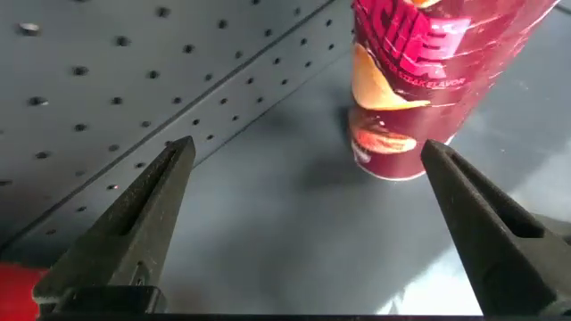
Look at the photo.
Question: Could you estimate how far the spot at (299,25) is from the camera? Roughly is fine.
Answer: 0.21 m

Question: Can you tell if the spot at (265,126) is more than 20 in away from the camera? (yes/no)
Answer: no

